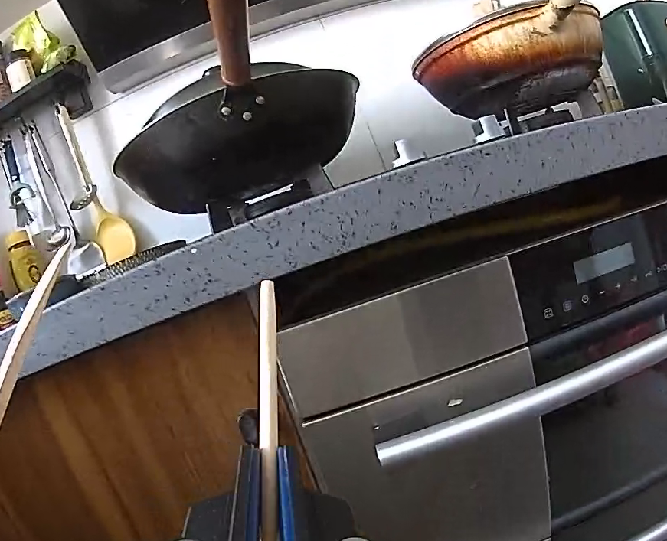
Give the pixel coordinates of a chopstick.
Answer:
(268, 366)

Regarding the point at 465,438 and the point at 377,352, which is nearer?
the point at 465,438

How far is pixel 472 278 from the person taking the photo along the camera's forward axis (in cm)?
35.9

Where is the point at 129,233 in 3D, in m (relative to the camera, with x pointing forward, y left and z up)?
(0.871, 0.397, 0.082)

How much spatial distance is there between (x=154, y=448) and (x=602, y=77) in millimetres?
915

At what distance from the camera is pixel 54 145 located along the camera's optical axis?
0.839 metres

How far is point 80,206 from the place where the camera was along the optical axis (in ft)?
2.653

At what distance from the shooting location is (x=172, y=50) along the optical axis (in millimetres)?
821

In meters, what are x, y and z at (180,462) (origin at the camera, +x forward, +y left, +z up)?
(0.361, 0.129, -0.162)

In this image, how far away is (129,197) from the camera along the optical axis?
888 mm

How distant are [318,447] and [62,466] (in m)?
0.243

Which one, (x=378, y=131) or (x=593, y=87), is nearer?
(x=593, y=87)

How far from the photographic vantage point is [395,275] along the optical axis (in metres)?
0.376

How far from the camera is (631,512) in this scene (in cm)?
38.8

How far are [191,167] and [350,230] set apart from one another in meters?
0.280

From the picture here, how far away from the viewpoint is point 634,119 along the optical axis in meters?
0.326

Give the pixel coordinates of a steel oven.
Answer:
(615, 381)

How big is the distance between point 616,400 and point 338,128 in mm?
449

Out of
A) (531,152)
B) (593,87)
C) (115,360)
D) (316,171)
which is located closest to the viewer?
(531,152)
